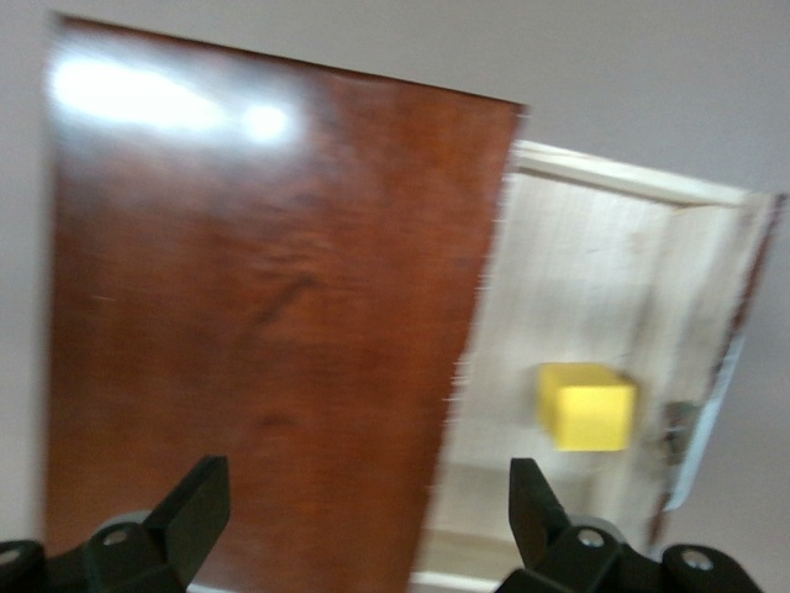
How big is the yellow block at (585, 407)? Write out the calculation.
Real span: about 6.9 cm
Opposite edges: (538, 407), (633, 407)
Span in pixels = 633 - 538 = 95 px
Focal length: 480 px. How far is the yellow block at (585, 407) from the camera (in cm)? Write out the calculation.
Distance = focal length * real span / span in pixels = 480 * 6.9 / 95 = 34.9 cm
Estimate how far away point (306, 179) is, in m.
0.262
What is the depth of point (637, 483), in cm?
36.1
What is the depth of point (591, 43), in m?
0.433
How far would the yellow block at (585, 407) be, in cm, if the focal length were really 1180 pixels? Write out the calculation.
Distance = focal length * real span / span in pixels = 1180 * 6.9 / 95 = 85.7 cm
